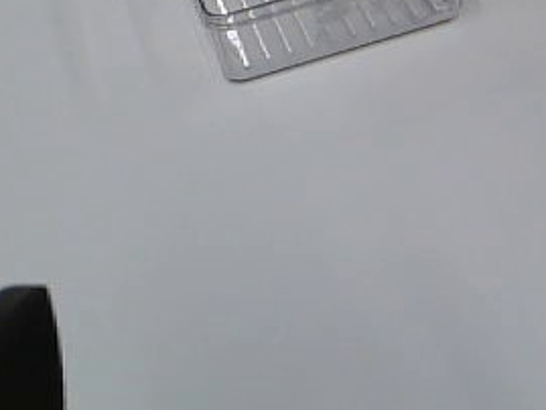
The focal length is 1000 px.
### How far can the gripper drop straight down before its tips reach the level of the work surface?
The tips are 24.4 cm up.

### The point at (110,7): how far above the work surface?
Its height is 0.0 cm.

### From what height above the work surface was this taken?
The camera is at 35.6 cm.

